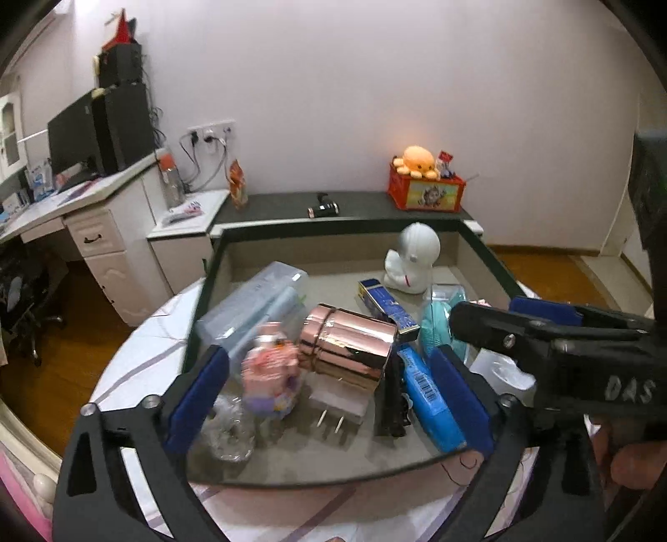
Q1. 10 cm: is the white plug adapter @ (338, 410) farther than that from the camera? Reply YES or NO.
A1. YES

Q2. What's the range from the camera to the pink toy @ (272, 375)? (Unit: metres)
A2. Approx. 0.137 m

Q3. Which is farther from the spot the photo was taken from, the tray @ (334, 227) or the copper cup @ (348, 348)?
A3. The tray

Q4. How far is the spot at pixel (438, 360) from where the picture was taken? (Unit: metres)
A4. Approx. 0.101 m

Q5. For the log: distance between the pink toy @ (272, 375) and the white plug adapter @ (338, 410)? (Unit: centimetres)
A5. Approx. 5.4 cm

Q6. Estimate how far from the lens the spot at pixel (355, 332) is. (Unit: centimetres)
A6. Approx. 14.7 cm

